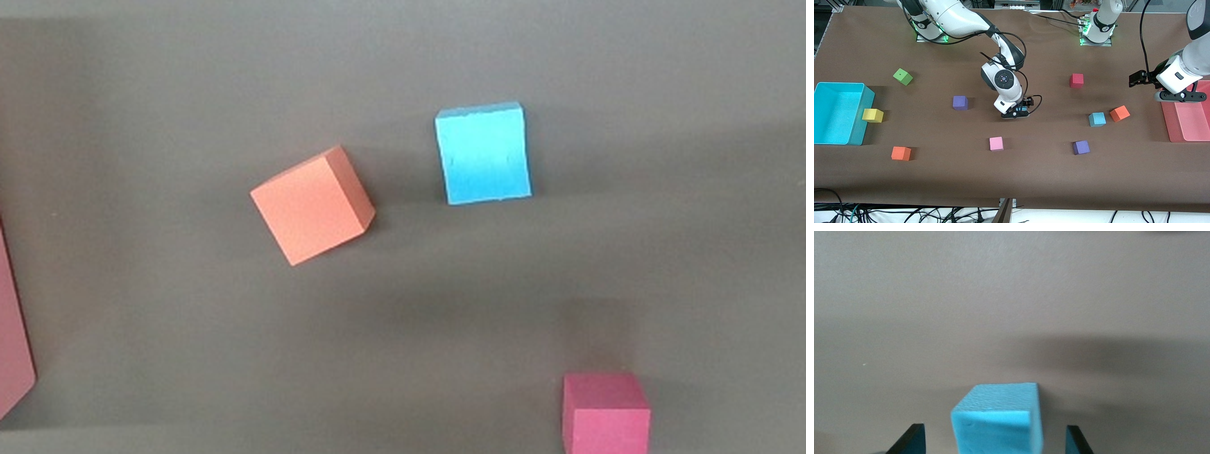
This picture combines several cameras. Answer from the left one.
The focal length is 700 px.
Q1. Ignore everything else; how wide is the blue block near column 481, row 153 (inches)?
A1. about 2.3 inches

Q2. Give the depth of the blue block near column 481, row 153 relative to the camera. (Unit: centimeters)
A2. about 47.4 centimeters

